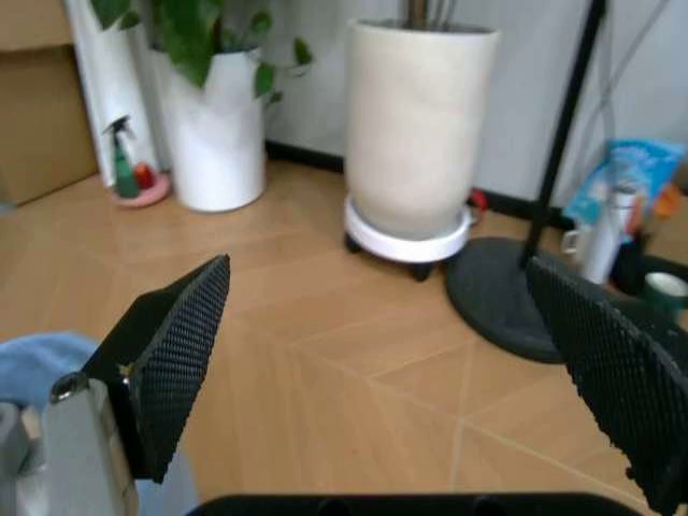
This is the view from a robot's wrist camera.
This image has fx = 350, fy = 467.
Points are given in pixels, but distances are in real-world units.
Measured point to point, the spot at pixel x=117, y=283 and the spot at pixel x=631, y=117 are 1.64 m apart.
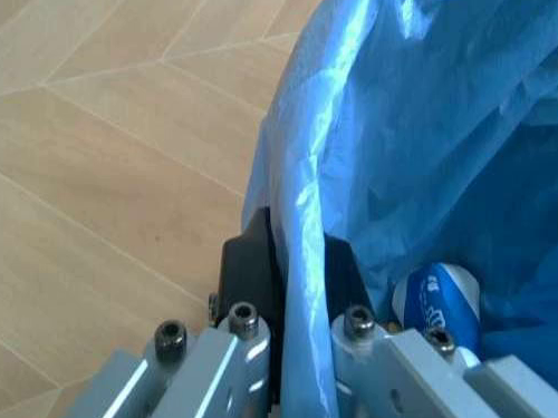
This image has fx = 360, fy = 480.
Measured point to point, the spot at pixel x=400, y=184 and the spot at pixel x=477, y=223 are 0.06 m apart.
